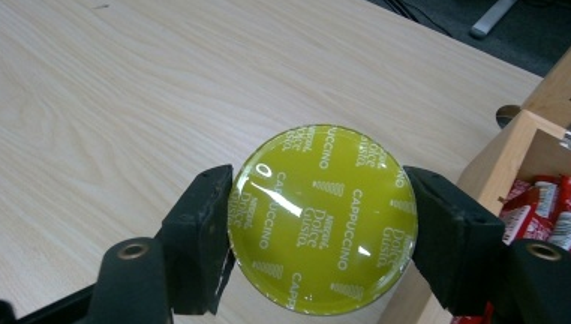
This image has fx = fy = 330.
Measured from the camera, the farther of the round yellow-green coffee capsule near (x=321, y=216) and the point at (x=80, y=156) is the point at (x=80, y=156).
Measured from the camera, the point at (x=66, y=129) is 272 mm away.
The direct distance between the point at (x=295, y=62) and the round yellow-green coffee capsule near (x=321, y=216) works out to 274 mm.
Behind the point at (x=513, y=155), at a greater camera distance, sits the point at (x=295, y=62), by 142 mm.
